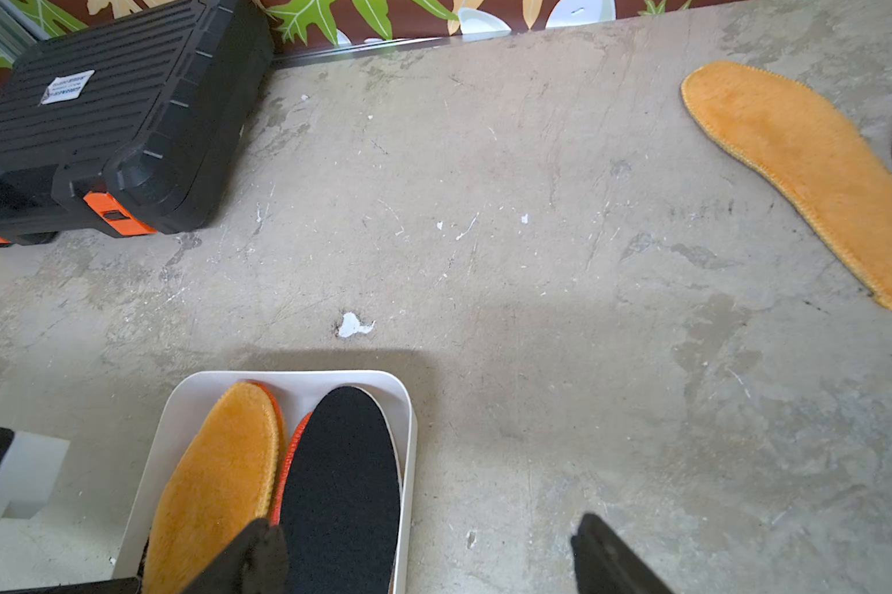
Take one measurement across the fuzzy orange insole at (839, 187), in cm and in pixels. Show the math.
Physical span ~ 6.4 cm
Opposite edges: (808, 221), (873, 153)
Span in pixels = sqrt((873 - 808)**2 + (221 - 153)**2) = 94 px
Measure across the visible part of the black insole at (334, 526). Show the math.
Physical span ~ 7.2 cm
Opposite edges: (279, 522), (397, 532)
Span in pixels = sqrt((397 - 279)**2 + (532 - 522)**2) = 118 px
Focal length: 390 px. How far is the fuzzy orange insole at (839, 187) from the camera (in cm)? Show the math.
Depth = focal length * physical span / span in pixels = 390 * 6.4 / 94 = 26.6 cm
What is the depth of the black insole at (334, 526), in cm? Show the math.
Depth = focal length * physical span / span in pixels = 390 * 7.2 / 118 = 23.8 cm
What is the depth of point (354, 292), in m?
0.330
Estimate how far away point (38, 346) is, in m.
0.399
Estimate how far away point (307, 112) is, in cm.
44.5
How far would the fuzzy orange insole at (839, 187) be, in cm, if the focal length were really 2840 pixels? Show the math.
Depth = focal length * physical span / span in pixels = 2840 * 6.4 / 94 = 193.4 cm
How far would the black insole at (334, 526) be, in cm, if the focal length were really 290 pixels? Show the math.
Depth = focal length * physical span / span in pixels = 290 * 7.2 / 118 = 17.7 cm
